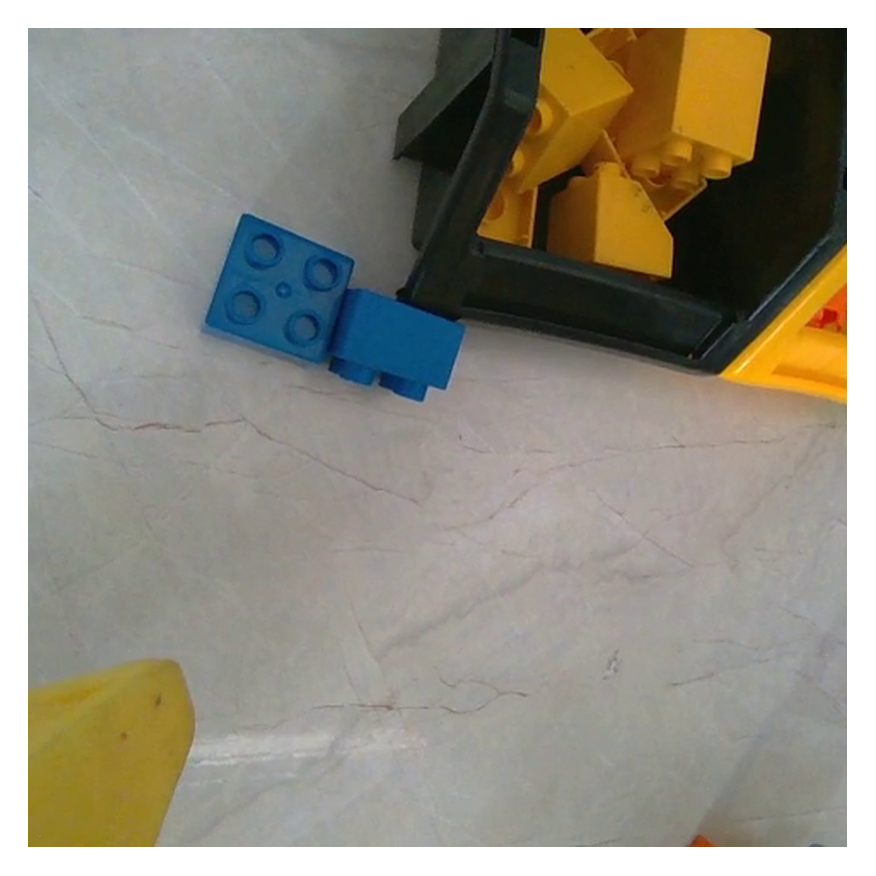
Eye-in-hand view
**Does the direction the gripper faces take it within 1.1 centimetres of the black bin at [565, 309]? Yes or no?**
No.

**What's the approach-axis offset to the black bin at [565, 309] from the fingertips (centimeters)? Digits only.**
13.2

